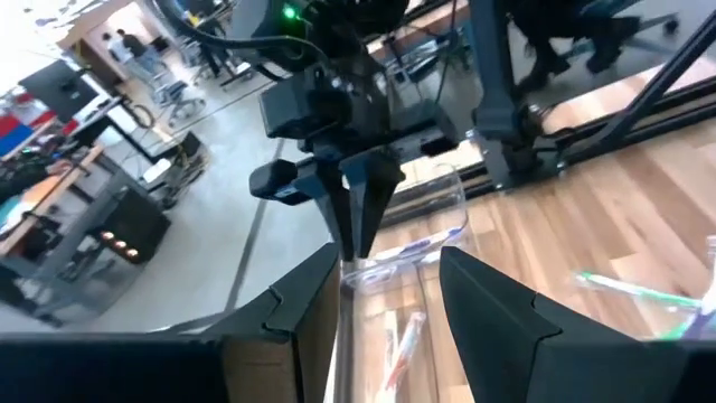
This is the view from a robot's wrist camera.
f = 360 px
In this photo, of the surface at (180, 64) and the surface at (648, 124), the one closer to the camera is the surface at (648, 124).
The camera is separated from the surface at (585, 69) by 2.01 meters.
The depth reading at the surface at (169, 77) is 5.16 meters.
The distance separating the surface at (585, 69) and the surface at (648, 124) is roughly 1.73 meters.
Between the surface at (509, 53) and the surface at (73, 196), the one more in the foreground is the surface at (509, 53).
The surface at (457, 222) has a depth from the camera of 0.67 meters.
